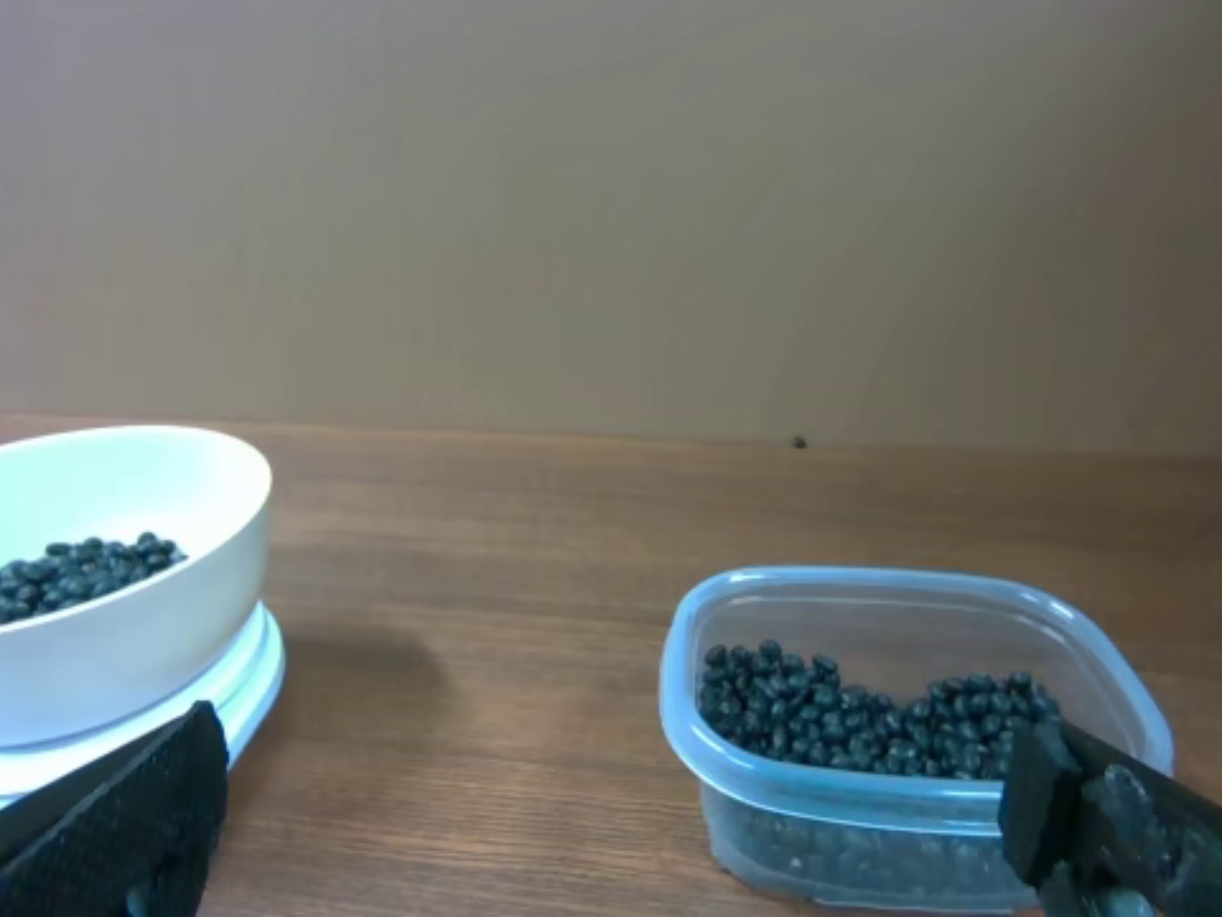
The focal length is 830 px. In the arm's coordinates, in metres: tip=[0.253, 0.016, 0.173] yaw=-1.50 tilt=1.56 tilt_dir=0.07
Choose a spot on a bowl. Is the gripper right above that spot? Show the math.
Bowl: pixel (34, 678)
Where the gripper would land: below the image
Gap right in the image ≈ -0.194 m
Gap up in the image ≈ 0.137 m
Image right, in the arm's axes = (cos(yaw), sin(yaw)) = (cos(-1.50), sin(-1.50)) = (0.071, -0.997)
Image up, in the arm's axes = (-sin(yaw), cos(yaw)) = (0.997, 0.071)
Move = gap right · image right + gap up · image up = -0.194 · (0.071, -0.997) + 0.137 · (0.997, 0.071) = (0.123, 0.203) m
Goal = tip + move = (0.253, 0.016) + (0.123, 0.203) = (0.376, 0.219) m
Length of the move = √(0.123² + 0.203²) = 0.237 m
Lined up (within 0.02 m)? 0.237 ≥ 0.02, so no
